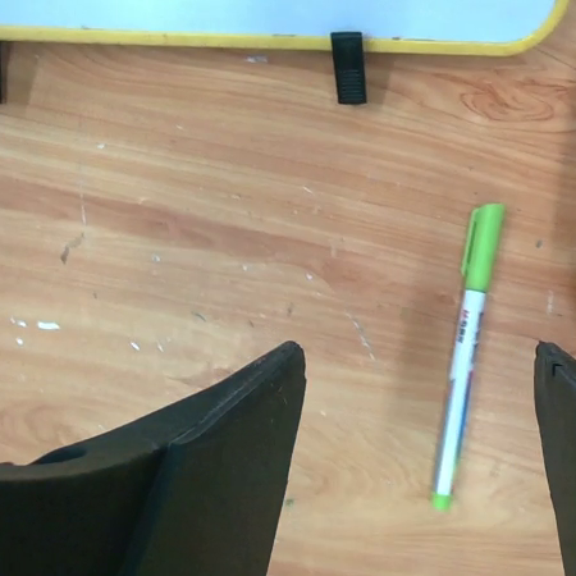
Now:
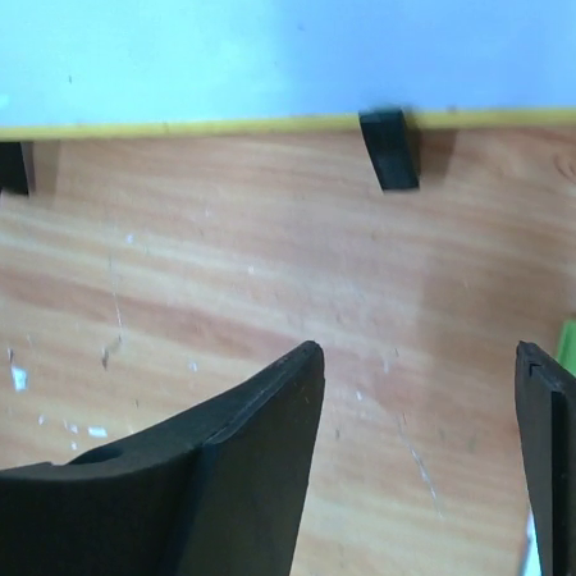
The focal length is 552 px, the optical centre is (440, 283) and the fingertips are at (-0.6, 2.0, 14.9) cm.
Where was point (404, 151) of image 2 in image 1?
[361, 71]
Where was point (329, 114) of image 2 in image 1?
[305, 35]
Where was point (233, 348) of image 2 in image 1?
[196, 241]
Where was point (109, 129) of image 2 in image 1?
[113, 35]
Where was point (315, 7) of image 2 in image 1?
out of view
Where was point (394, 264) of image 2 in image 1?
[341, 169]
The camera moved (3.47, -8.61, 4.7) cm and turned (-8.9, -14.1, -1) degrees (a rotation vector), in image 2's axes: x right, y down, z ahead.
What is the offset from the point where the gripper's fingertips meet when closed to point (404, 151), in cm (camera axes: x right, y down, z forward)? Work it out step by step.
In image 1: (361, 71)
Lens distortion: small
With the camera's turn undone = (361, 71) rotated by (8.9, 14.1, 1) degrees = (502, -34)
Disparity in y = -34 - 151 = -185 px
Pixels from centre = -34 - 283 = -317 px
Depth = (focal length * move down - pixels from centre * move ahead) / disparity = (552 * (-8.61) - (-317) * 4.7) / (-185) = (-4752.72 - (-1489.9)) / (-185) = -3262.82 / (-185) = 17.6 cm
Right of the camera = (x - centre x) * depth / focal length = (404 - 440) * 17.6 / 552 = -1.1 cm
Down from the camera = (y - centre y) * depth / focal length = (151 - 283) * 17.6 / 552 = -4.2 cm
Offset = (right, down, depth) - fingertips = (-1.1, -4.2, 17.6) - (-0.6, 2.0, 14.9) = (-0.5, -6.2, 2.7) cm
Would the fingertips close on that exact spot? no
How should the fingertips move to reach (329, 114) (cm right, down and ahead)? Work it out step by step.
In image 1: (305, 35)
Lens distortion: small
With the camera's turn undone = (305, 35) rotated by (8.9, 14.1, 1) degrees = (443, -69)
Disparity in y = -69 - 114 = -183 px
Pixels from centre = -69 - 283 = -352 px
Depth = (focal length * move down - pixels from centre * move ahead) / disparity = (552 * (-8.61) - (-352) * 4.7) / (-183) = (-4752.72 - (-1654.4)) / (-183) = -3098.32 / (-183) = 16.9 cm
Right of the camera = (x - centre x) * depth / focal length = (329 - 440) * 16.9 / 552 = -3.4 cm
Down from the camera = (y - centre y) * depth / focal length = (114 - 283) * 16.9 / 552 = -5.2 cm
Offset = (right, down, depth) - fingertips = (-3.4, -5.2, 16.9) - (-0.6, 2.0, 14.9) = (-2.8, -7.2, 2.0) cm
Would the fingertips close on that exact spot? no
